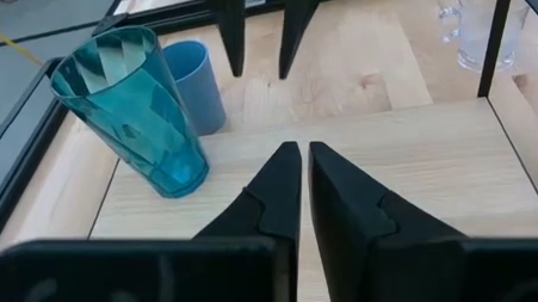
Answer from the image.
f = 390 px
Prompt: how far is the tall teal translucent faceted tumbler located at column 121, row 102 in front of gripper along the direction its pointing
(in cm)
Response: Around 17.2 cm to go.

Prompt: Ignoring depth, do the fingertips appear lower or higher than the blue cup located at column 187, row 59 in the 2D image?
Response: The fingertips are lower in the 2D image.

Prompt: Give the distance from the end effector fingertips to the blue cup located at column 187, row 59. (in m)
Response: approx 0.395 m

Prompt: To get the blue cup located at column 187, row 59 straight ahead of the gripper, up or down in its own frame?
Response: To aim directly at the blue cup located at column 187, row 59, the end effector must shift, in its own frame, down.

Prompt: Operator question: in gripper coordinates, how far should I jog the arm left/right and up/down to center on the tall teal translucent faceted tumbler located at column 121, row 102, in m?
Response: It's 0.121 m to the left and 0.048 m down in the gripper's frame.

